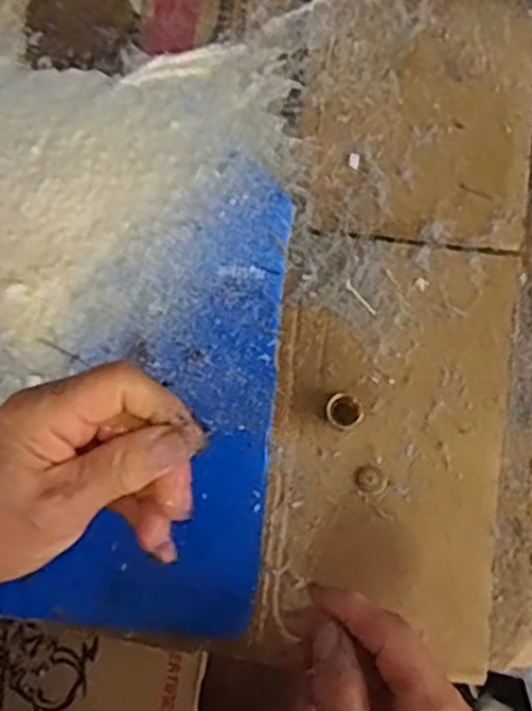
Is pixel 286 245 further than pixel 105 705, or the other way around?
pixel 105 705

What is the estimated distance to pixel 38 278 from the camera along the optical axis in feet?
1.431

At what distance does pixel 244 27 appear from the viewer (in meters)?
0.479

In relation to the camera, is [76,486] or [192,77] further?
[192,77]

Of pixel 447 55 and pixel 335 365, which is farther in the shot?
pixel 447 55

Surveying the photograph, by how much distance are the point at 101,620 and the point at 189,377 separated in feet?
0.466

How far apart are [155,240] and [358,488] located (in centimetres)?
18.6

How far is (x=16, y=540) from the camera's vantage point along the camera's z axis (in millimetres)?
296

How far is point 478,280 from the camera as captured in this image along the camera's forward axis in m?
0.432

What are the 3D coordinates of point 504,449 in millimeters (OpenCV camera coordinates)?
(135, 53, 415)

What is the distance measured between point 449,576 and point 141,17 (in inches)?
15.31

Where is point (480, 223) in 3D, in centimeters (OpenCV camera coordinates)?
(12.5, -7.7, 44.0)

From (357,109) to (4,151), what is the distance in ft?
0.710

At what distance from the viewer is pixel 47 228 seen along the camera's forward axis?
1.452 ft

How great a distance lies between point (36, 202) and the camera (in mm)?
445

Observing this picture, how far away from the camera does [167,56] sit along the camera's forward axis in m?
0.472

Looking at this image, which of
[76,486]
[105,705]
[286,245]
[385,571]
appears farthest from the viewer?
[105,705]

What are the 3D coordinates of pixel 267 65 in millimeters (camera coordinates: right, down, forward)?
(1, -179, 470)

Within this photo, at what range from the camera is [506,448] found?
0.416 metres

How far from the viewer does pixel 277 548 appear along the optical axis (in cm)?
40.0

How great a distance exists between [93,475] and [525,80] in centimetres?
35.1

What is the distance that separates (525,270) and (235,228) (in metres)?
0.172

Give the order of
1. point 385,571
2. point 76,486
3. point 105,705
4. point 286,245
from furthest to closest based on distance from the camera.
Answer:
point 105,705 > point 286,245 > point 385,571 > point 76,486
